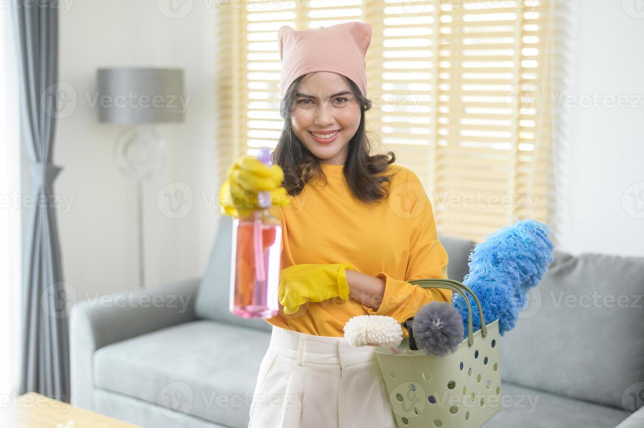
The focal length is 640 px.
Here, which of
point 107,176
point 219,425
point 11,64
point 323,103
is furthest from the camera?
point 107,176

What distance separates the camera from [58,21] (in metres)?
3.04

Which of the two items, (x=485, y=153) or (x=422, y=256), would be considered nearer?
(x=422, y=256)

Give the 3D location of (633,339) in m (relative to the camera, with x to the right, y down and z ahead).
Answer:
(1.01, 0.41, 2.06)

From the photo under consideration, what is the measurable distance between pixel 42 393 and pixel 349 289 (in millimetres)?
2319

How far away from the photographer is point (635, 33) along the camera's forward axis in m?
2.35

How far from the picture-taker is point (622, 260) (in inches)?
86.1

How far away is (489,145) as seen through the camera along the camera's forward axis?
8.98ft

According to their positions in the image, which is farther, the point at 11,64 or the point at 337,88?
the point at 11,64

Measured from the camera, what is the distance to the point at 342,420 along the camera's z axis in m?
1.24

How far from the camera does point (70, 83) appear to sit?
314 centimetres

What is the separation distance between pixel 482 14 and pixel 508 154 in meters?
0.60

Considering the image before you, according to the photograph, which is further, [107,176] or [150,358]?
[107,176]

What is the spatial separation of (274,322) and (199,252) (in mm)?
2641

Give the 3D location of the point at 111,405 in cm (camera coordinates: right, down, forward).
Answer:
(-87, 79, 264)

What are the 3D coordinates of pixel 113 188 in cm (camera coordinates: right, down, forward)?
(-113, -14, 345)

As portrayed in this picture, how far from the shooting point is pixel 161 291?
300cm

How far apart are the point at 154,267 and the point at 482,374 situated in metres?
2.88

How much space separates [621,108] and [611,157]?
0.18 metres

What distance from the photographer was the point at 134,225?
11.8 ft

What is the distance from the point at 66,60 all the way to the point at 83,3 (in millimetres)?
312

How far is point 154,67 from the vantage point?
3.48 meters

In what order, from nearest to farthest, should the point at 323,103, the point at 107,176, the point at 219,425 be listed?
the point at 323,103, the point at 219,425, the point at 107,176
